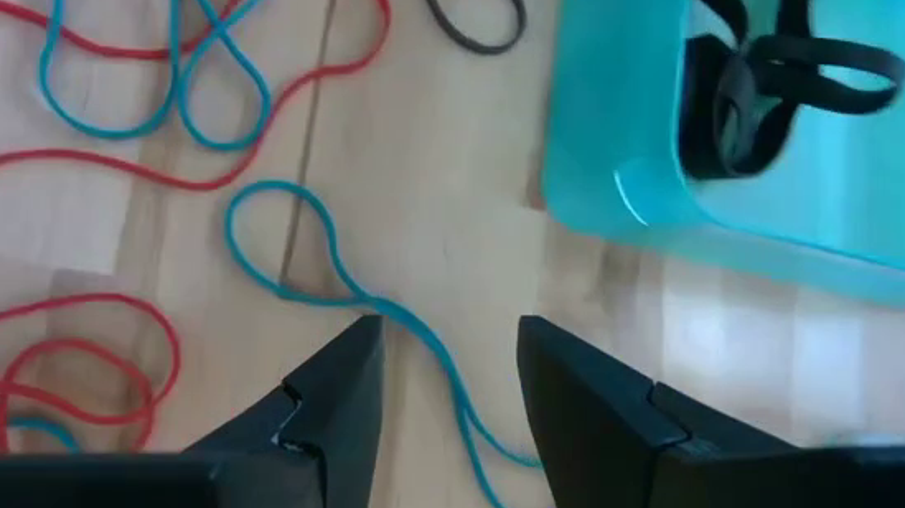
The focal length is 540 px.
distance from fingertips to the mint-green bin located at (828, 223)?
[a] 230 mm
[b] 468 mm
[a] 230 mm
